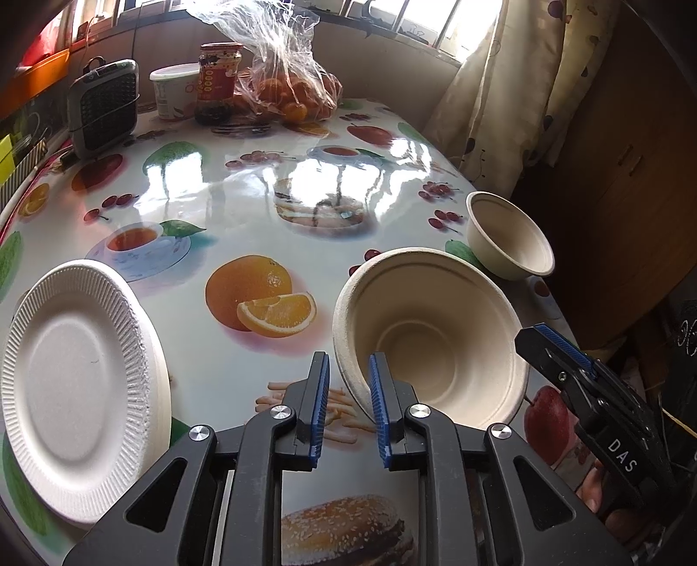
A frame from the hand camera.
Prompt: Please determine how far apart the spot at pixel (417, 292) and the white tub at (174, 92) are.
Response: 17.7 in

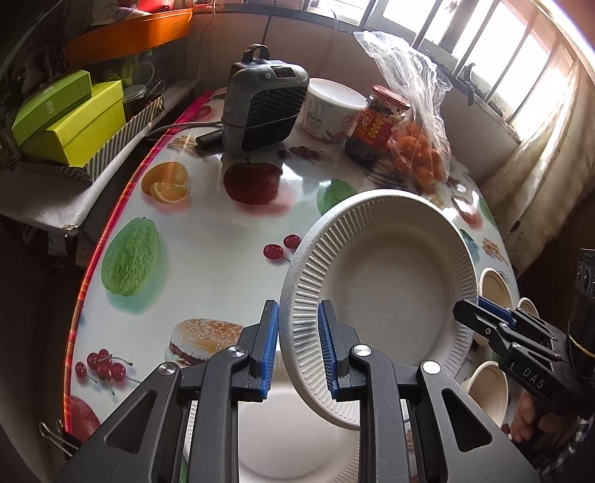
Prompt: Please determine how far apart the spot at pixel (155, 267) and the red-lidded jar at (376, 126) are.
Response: 13.7 in

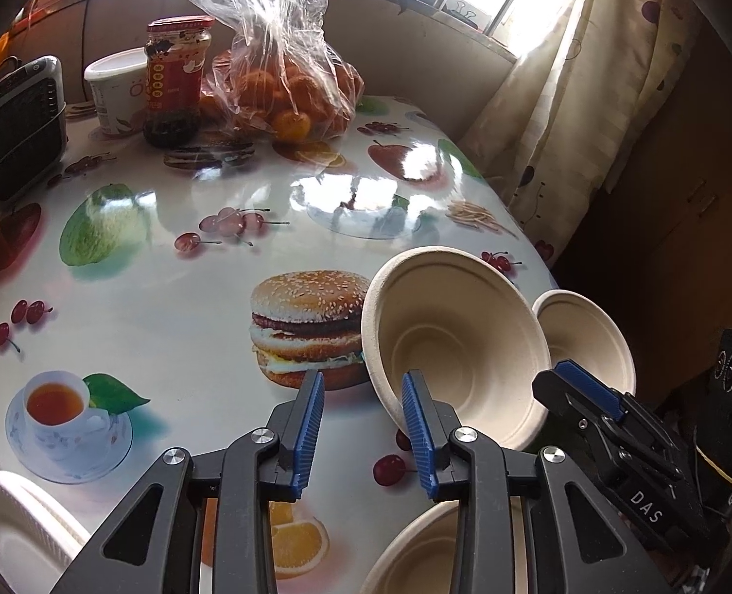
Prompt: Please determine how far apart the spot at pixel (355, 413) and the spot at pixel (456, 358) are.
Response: 3.2 in

